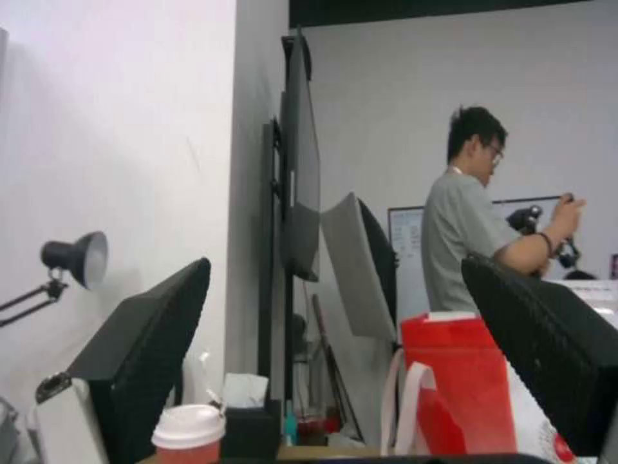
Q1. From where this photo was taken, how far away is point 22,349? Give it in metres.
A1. Approximately 1.005 metres.

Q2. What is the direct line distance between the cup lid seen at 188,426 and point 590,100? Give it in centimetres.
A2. 455.8 centimetres

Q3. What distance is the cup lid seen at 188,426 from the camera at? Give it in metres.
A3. 0.383 metres.

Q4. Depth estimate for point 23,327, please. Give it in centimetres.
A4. Depth: 101.4 centimetres.

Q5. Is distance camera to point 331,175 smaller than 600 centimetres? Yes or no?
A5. Yes.

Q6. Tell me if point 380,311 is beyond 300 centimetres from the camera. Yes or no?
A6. No.

